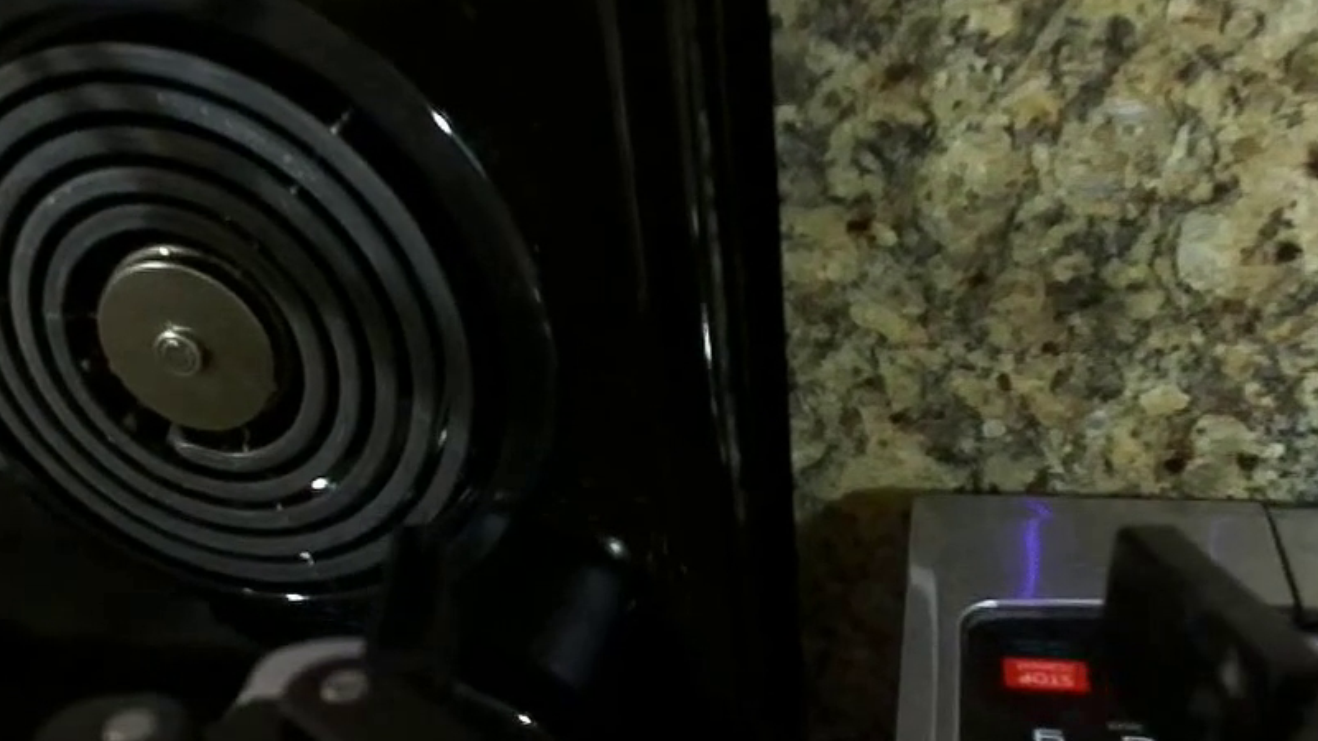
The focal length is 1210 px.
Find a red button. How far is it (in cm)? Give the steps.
Pixel: (1053, 675)
Opposite edges: (1003, 673), (1088, 678)
Span in the image = sqrt((1088 - 1003)^2 + (678 - 673)^2) = 85 px
Real span ≈ 2.1 cm
Depth = focal length * real span / span in the image = 1210 * 2.1 / 85 = 29.9 cm
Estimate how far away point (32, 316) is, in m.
0.381
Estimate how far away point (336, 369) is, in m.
0.361
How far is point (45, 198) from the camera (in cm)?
35.0
